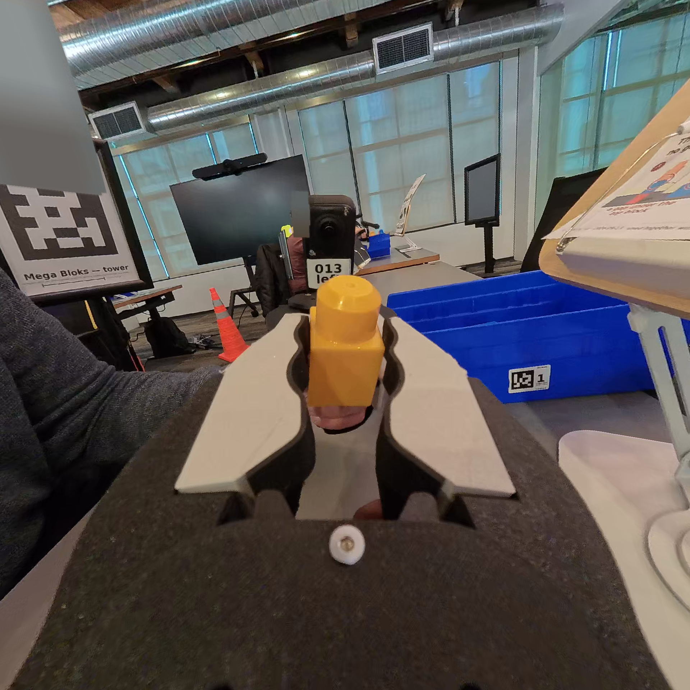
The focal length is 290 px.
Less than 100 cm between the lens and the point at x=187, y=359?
no
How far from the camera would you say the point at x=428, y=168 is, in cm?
454.3 cm
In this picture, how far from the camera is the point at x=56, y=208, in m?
0.567 m
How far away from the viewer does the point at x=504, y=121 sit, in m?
4.131 m
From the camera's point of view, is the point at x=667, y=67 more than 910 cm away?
no
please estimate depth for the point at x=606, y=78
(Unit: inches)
148.4 in
